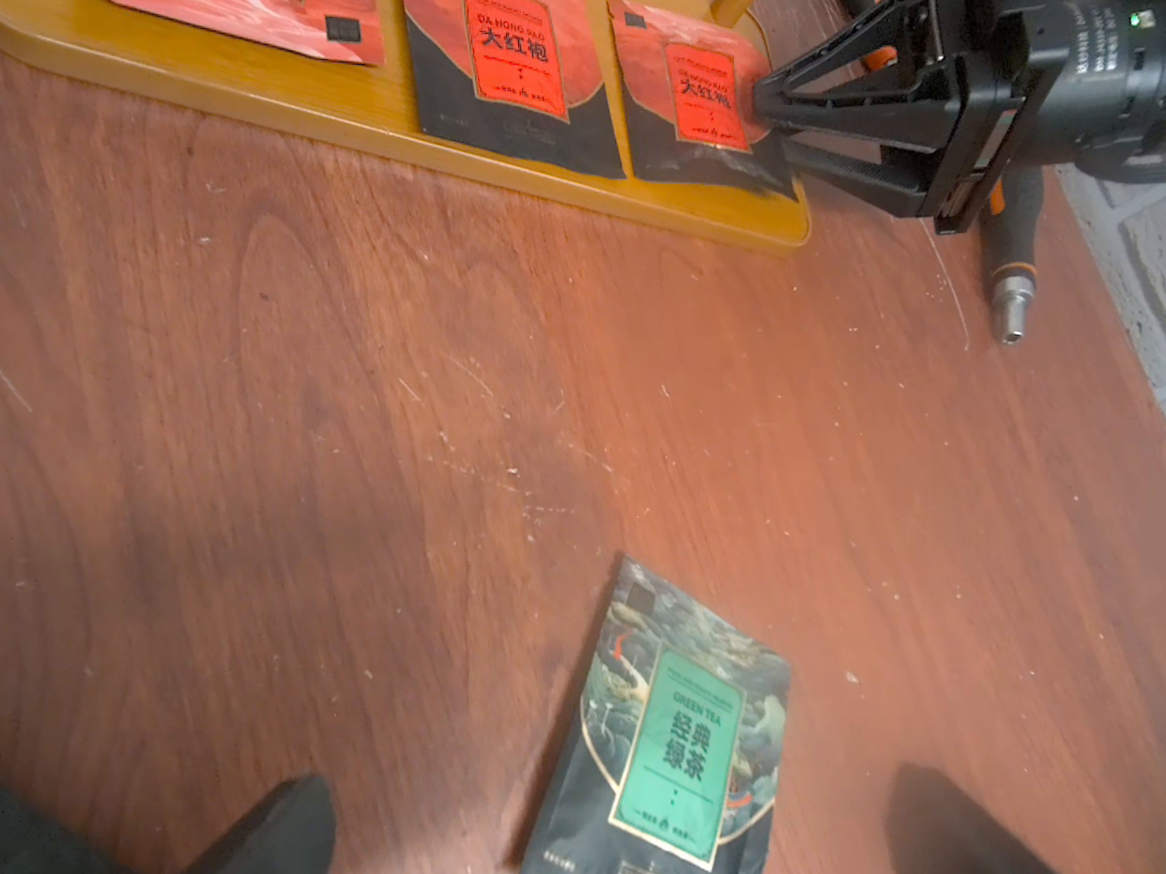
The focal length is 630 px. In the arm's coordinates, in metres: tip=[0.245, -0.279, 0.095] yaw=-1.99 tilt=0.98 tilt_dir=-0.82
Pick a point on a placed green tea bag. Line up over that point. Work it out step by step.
Placed green tea bag: at (651, 836)
Where the gripper would land: (447, 765)
Error right in the picture ≈ 0.062 m
Error up in the picture ≈ -0.019 m
Picture right, in the arm's axes = (cos(yaw), sin(yaw)) = (cos(-1.99), sin(-1.99)) = (-0.407, -0.913)
Picture up, in the arm's axes = (-sin(yaw), cos(yaw)) = (0.913, -0.407)
Move = error right × picture right + error up × picture up = 0.062 × (-0.407, -0.913) + (-0.019) × (0.913, -0.407) = (-0.043, -0.049) m
Target = tip + move = (0.245, -0.279) + (-0.043, -0.049) = (0.202, -0.328) m
Distance to move = √((-0.043)² + (-0.049)²) = 0.065 m
Lined up already (within 0.02 m)? 0.065 ≥ 0.02, so no
